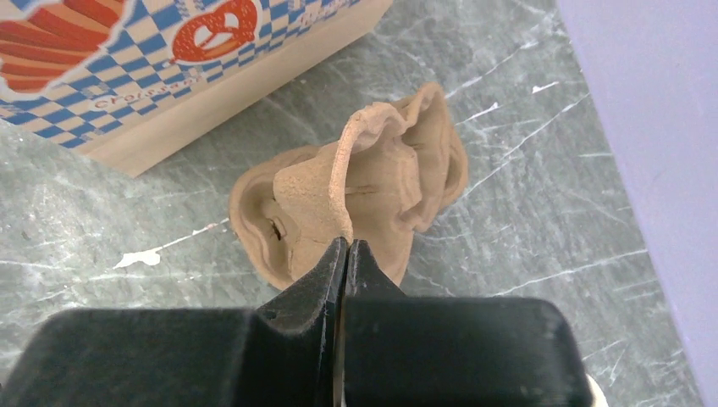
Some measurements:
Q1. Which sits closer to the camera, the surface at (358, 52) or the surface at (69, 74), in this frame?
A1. The surface at (69, 74) is the nearer one.

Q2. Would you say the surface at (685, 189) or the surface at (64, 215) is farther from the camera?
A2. The surface at (685, 189) is further away.

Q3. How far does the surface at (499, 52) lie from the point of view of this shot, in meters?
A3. Estimated at 0.463 m.

